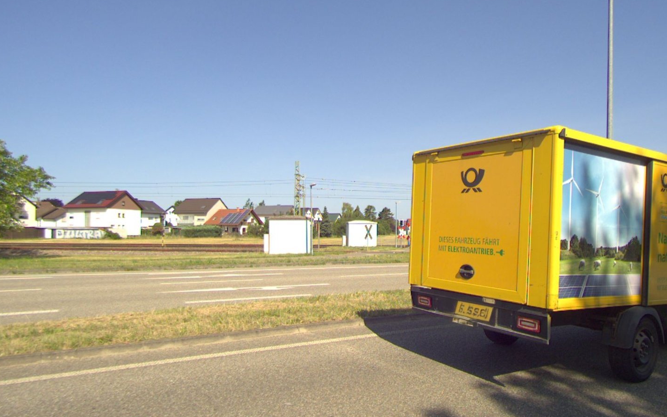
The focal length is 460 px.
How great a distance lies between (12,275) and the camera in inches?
589

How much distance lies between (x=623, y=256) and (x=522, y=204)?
5.02ft

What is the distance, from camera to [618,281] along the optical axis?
14.3 feet

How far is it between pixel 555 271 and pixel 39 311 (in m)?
8.77

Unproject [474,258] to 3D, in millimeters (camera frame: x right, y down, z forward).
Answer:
(1043, 358, 3404)

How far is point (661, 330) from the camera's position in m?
5.13

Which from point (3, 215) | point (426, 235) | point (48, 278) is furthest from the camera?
point (3, 215)

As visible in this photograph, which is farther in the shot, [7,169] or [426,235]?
[7,169]

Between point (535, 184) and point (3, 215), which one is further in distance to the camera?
point (3, 215)

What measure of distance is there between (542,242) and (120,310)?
7577mm

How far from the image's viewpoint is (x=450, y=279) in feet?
10.8

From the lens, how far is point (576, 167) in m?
4.07

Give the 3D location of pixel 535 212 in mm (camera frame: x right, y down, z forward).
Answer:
(1648, 31, 3785)

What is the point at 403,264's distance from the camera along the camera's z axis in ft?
12.1

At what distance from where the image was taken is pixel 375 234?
399 centimetres

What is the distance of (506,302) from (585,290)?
1002mm

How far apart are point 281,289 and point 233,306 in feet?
12.5

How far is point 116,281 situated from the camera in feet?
42.5

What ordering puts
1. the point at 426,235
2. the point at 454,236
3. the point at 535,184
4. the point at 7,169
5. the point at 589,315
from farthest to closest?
the point at 7,169
the point at 589,315
the point at 535,184
the point at 426,235
the point at 454,236

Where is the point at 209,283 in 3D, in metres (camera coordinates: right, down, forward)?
(-3.42, 2.01, 12.64)

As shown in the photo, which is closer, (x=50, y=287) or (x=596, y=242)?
(x=596, y=242)

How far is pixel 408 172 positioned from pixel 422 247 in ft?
1.95

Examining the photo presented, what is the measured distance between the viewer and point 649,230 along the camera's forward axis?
15.4 ft
